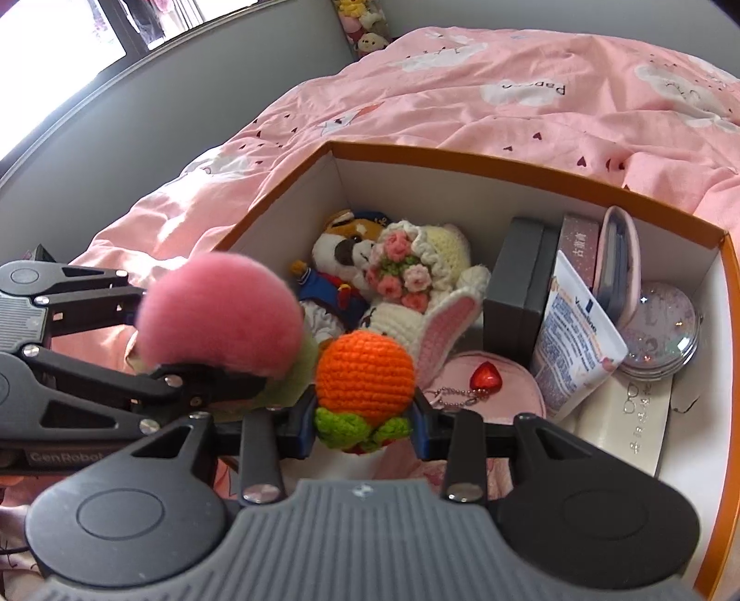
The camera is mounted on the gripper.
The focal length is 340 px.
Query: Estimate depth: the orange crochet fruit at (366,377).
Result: Approximately 0.116 m.
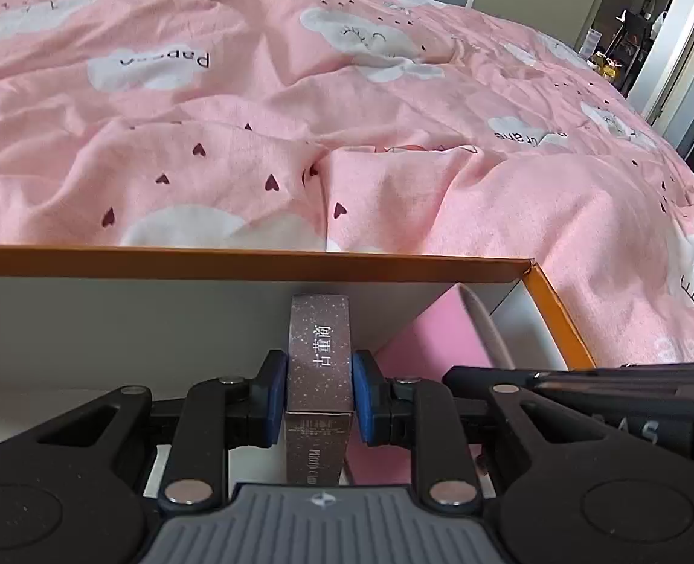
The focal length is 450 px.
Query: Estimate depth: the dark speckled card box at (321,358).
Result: Approximately 0.148 m.
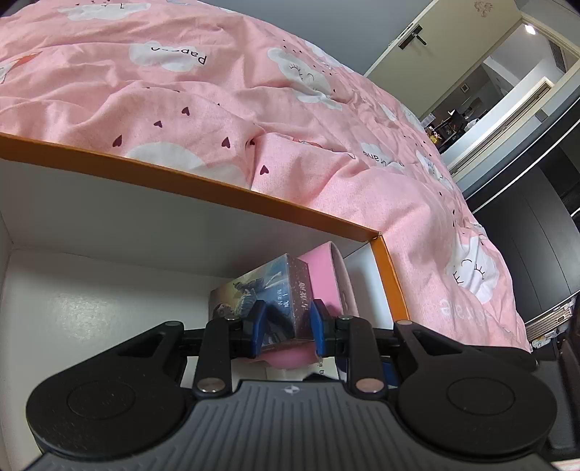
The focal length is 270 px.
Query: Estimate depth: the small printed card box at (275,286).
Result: Approximately 0.155 m.
